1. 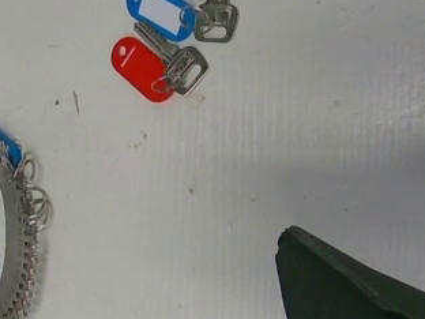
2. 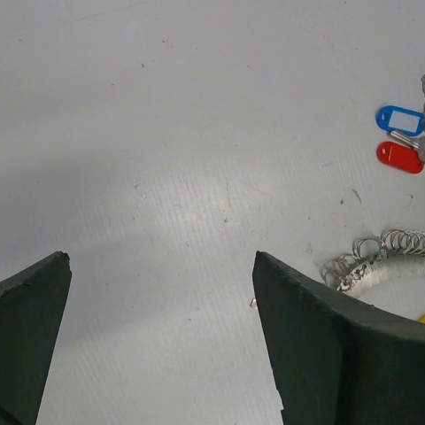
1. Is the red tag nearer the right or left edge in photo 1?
Left.
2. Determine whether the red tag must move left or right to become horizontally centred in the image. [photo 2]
Left.
